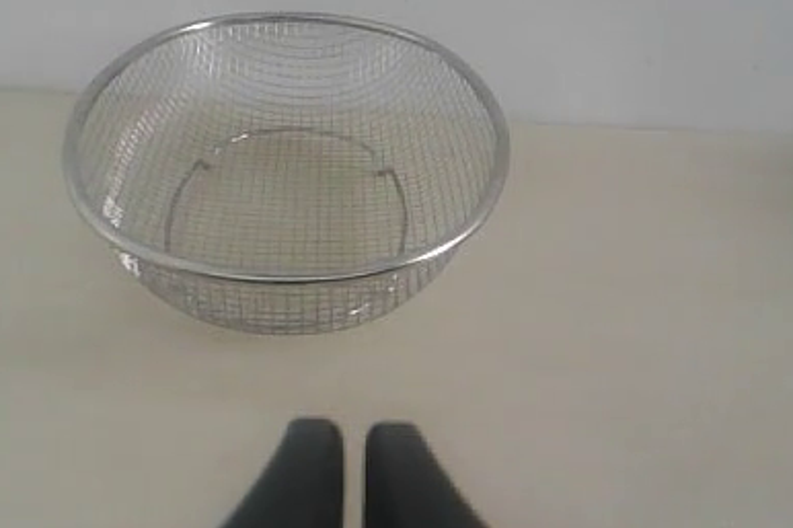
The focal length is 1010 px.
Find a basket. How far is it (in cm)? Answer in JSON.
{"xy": [282, 171], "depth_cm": 60.7}
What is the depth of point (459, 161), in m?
0.56
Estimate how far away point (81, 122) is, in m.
0.50
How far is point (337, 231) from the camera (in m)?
0.55
